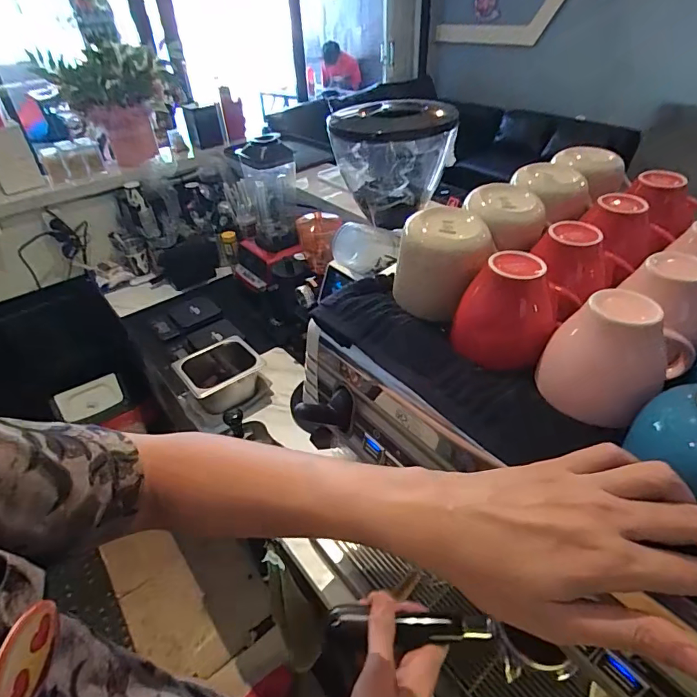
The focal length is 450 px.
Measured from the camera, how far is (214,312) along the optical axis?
52.28 inches

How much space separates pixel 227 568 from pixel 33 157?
148.5 cm

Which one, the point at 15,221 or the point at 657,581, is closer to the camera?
the point at 657,581

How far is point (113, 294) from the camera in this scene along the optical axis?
149.2 cm

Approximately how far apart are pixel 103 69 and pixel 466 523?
165.8 cm

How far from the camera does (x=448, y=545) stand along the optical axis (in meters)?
0.251

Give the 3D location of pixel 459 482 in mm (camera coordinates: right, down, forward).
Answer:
(68, 82, 278)

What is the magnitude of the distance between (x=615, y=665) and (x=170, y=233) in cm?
156.3

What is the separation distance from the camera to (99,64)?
4.464 feet

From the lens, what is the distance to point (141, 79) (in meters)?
1.417

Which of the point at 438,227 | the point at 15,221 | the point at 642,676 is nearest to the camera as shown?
the point at 642,676

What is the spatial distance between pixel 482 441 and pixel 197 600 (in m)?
1.429

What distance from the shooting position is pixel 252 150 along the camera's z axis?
118.4 cm

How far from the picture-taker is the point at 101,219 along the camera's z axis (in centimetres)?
148.7

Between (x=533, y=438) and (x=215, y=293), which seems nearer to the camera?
(x=533, y=438)

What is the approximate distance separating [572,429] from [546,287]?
0.118 metres

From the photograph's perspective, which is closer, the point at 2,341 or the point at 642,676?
the point at 642,676

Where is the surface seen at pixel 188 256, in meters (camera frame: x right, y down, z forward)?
(-0.553, -0.317, 1.555)

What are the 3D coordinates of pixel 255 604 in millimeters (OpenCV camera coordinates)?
(-293, 810, 1428)

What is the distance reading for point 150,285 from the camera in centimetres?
148.3

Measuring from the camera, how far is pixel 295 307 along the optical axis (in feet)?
3.793

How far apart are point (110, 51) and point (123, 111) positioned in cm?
16.5

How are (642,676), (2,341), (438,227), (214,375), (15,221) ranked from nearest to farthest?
(642,676), (438,227), (214,375), (15,221), (2,341)
